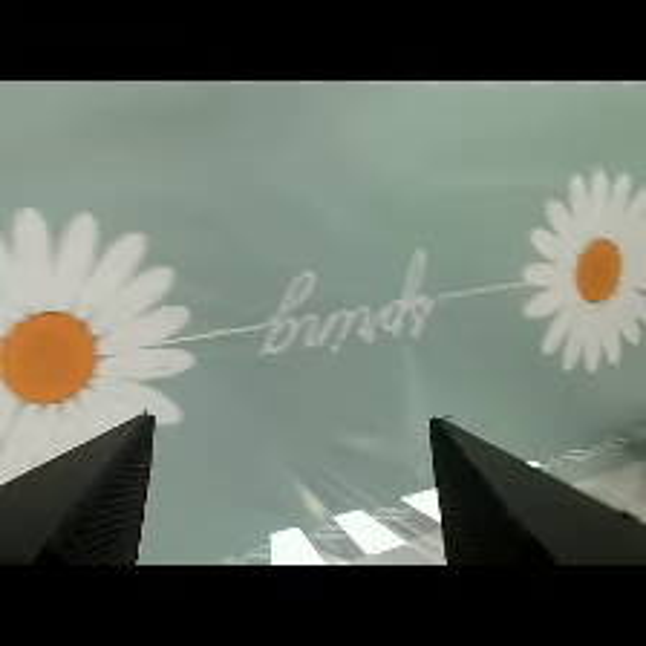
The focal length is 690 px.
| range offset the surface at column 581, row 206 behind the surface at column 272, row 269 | 8.0 centimeters. |
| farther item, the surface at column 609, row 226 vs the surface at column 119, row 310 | The surface at column 609, row 226. |
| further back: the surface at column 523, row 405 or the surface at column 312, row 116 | The surface at column 523, row 405. |
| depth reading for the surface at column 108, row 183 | 28.2 centimeters. |
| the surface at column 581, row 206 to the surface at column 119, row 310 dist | 26.9 centimeters. |
